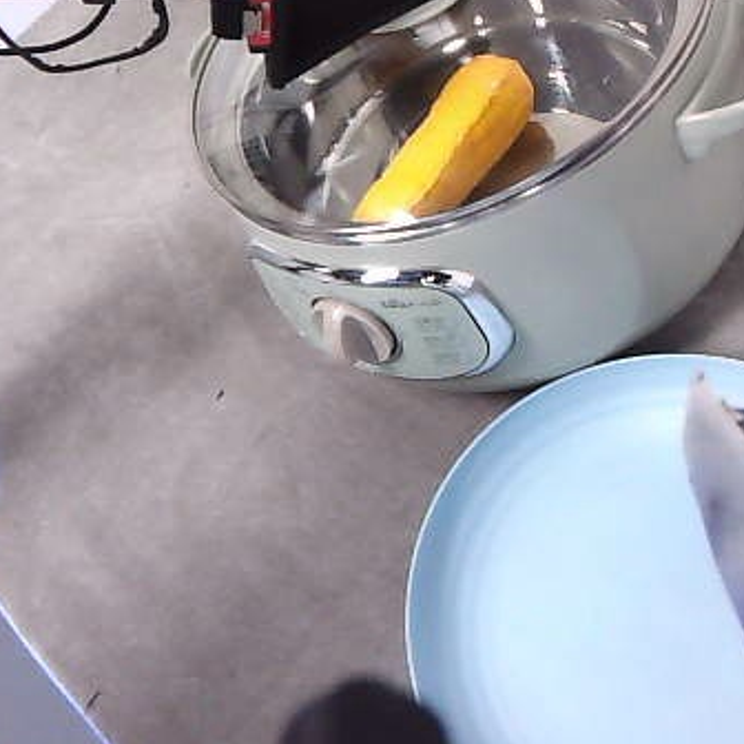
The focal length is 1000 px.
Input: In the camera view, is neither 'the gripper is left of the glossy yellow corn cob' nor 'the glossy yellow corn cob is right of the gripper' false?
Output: yes
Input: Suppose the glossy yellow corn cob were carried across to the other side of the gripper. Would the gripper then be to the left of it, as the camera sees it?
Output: no
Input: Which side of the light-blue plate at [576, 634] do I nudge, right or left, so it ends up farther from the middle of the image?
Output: left
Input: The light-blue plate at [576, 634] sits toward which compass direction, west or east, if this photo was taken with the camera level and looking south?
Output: west
